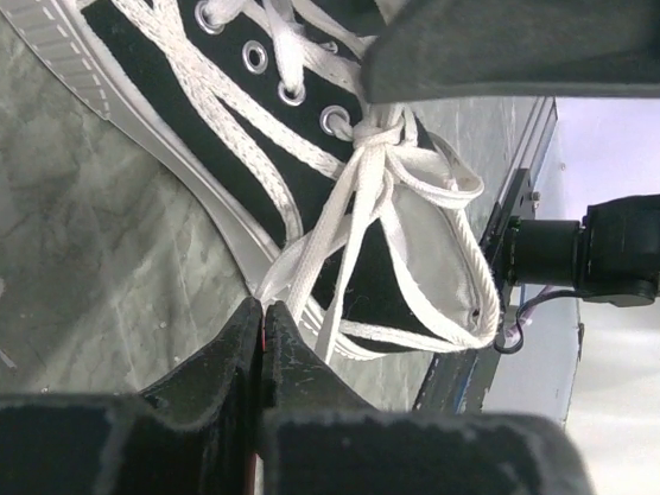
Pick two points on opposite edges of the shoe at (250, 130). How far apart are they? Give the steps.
Real span ≈ 7.4 cm
Opposite edges: (188, 188), (357, 34)
Span in the image = √((357 - 188)² + (188 - 34)²) = 229 px
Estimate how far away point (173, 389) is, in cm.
8.2
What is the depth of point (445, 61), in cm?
10.9
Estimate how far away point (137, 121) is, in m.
0.151
